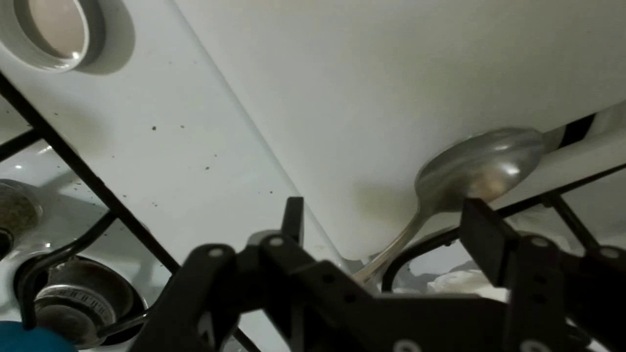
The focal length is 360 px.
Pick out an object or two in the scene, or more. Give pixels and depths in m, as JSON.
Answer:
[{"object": "spoon", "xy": [481, 169], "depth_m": 0.157}]

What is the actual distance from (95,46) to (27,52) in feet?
0.111

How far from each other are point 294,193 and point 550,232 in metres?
0.156

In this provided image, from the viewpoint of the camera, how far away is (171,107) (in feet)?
0.588

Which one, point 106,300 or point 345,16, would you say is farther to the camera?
point 106,300

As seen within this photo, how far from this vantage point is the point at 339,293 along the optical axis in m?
0.087

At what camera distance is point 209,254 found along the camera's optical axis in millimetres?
109

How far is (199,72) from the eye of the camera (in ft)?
0.557

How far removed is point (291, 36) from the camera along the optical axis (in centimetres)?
15.7

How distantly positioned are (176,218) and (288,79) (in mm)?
109

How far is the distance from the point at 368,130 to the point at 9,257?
0.281 m

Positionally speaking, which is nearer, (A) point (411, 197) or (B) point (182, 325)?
(B) point (182, 325)

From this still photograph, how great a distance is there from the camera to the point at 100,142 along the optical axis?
0.190 m

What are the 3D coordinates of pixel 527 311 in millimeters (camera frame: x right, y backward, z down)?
(47, -79, 29)

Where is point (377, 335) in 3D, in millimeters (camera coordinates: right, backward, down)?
(12, -72, 32)

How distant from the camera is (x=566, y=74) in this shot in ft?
0.525

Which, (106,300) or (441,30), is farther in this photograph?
(106,300)

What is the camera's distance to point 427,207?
0.180 m
